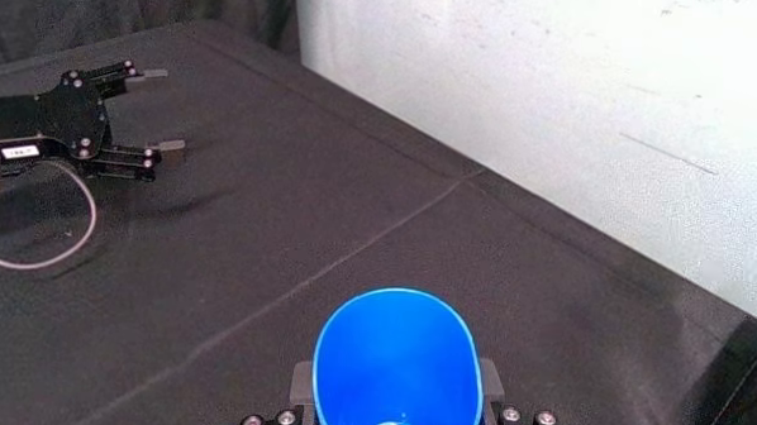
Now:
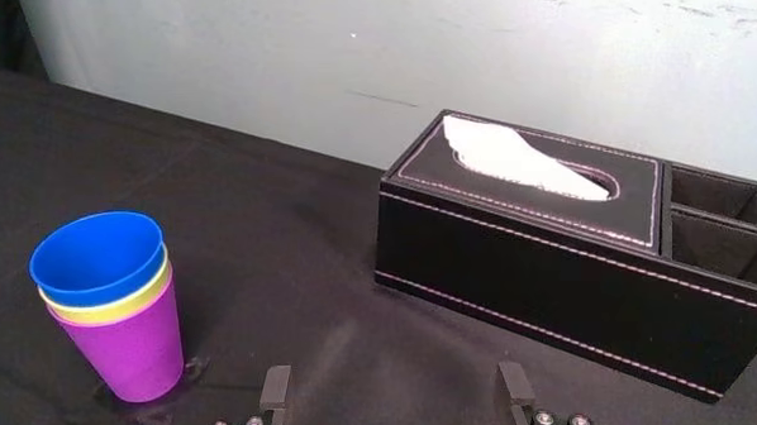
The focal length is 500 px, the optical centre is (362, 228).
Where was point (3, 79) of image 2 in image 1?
[272, 61]
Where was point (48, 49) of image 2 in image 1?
[304, 21]
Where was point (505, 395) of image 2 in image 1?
on the gripper
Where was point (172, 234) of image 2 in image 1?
hidden
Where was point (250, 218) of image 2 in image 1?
[517, 310]
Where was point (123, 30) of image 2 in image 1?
[381, 16]
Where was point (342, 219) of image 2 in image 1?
[635, 347]
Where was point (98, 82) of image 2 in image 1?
[341, 61]
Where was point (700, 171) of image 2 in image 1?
out of view
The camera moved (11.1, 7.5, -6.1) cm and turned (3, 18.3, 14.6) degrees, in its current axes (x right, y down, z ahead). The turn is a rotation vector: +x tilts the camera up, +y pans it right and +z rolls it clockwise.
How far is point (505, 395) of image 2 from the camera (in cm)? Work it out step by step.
Match in image 1: it moves with the camera, so can't triangulate
Estimated depth: about 16.6 cm
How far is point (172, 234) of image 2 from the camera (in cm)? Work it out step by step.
Match in image 1: hidden, so can't triangulate
Estimated depth: about 43.0 cm
